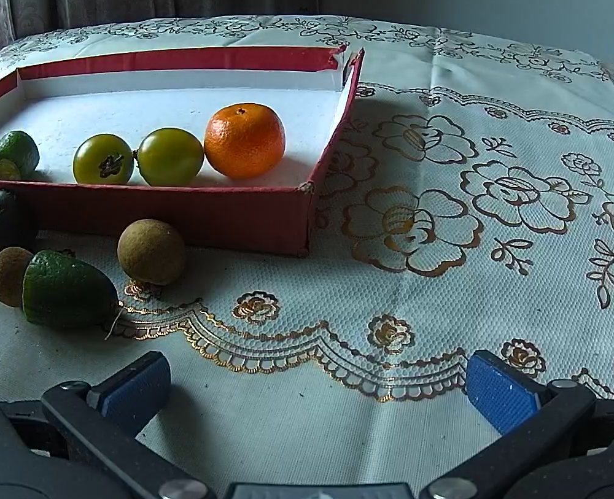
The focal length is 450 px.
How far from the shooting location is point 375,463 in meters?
0.129

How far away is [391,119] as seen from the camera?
0.988 ft

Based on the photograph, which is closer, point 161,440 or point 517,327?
point 161,440

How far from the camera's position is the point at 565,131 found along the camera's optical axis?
0.302 m

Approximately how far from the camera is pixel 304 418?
5.59 inches

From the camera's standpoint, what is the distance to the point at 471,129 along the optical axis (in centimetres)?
29.5

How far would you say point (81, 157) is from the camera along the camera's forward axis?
21.9cm

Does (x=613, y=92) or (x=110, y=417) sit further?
(x=613, y=92)

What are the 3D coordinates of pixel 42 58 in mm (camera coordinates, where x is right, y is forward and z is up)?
(-339, 479, 242)

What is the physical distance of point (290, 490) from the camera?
0.189ft

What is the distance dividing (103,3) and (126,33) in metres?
0.319

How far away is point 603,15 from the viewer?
0.741 metres

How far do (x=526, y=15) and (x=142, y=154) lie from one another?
0.985 metres

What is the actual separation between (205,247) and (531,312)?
0.470 feet

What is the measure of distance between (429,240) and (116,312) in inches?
5.54

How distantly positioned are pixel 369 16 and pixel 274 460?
4.003ft

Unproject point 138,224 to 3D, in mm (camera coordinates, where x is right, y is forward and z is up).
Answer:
(-69, 180, 10)

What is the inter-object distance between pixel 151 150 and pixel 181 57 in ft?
0.502

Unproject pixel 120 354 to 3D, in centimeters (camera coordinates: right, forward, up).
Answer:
(-7.1, 16.2, -4.0)

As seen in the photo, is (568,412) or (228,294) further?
(228,294)

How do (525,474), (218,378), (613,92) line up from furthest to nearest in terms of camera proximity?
(613,92), (218,378), (525,474)

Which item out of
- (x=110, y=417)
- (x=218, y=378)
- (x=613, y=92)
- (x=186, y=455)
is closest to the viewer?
(x=110, y=417)

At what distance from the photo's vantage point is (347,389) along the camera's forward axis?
15.0cm
